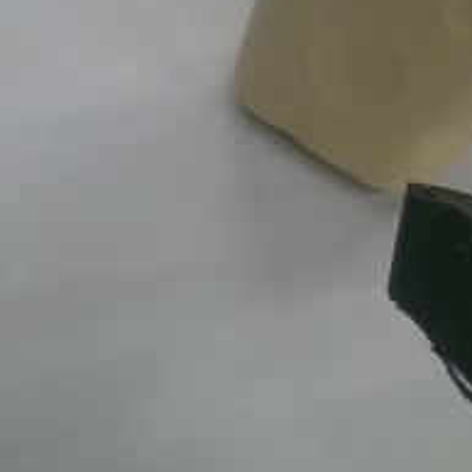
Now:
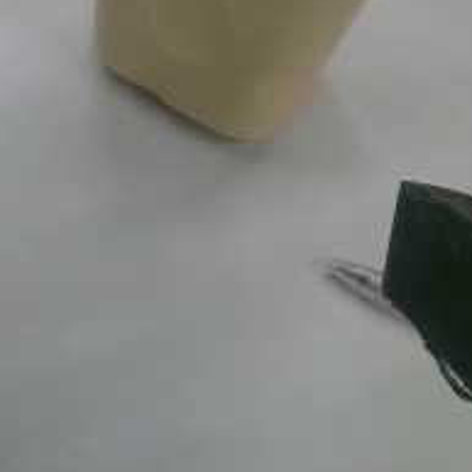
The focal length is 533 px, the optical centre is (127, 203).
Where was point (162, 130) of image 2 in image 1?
[299, 175]
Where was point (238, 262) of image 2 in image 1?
[385, 323]
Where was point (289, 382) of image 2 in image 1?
[448, 462]
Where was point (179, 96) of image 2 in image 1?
[324, 142]
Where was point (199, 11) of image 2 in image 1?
[368, 59]
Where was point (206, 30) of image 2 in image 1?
[372, 79]
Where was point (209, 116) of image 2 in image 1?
[355, 164]
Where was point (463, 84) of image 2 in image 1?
out of view
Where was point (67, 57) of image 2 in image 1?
[199, 94]
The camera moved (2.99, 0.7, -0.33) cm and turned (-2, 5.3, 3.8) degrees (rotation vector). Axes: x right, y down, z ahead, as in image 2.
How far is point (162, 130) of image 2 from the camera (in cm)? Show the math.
Match in image 1: (299, 175)
Lens distortion: small
Without the rotation = (299, 175) rotated by (2, -5.3, -3.8) degrees = (244, 148)
Shift in x = 244 − 162 = 82 px
Pixels from centre = 244 − 127 = 117 px
Depth = (focal length × move right − pixels from centre × move ahead) ÷ shift = (533 × 2.99 − 117 × (-0.33)) ÷ 82 = (1593.67 − (-38.61)) ÷ 82 = 1632.28 ÷ 82 = 19.9 cm
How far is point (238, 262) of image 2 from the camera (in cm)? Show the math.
Match in image 1: (385, 323)
Lens distortion: small
Without the rotation = (385, 323) rotated by (2, -5.3, -3.8) degrees = (332, 284)
Shift in x = 332 − 238 = 94 px
Pixels from centre = 332 − 127 = 205 px
Depth = (focal length × move right − pixels from centre × move ahead) ÷ shift = (533 × 2.99 − 205 × (-0.33)) ÷ 94 = (1593.67 − (-67.65)) ÷ 94 = 1661.32 ÷ 94 = 17.7 cm
